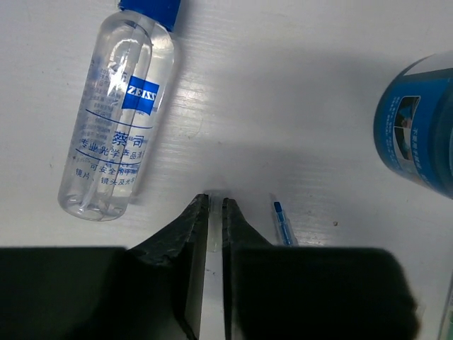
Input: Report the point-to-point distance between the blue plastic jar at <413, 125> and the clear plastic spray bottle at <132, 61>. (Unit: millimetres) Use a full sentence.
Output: The 3D distance between the blue plastic jar at <413, 125> and the clear plastic spray bottle at <132, 61> comes to 114 millimeters.
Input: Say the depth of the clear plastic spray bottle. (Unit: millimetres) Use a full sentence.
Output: The distance between the camera and the clear plastic spray bottle comes out to 109 millimeters.
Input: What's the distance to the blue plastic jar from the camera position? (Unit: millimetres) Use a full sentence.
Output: The blue plastic jar appears at a camera distance of 110 millimeters.
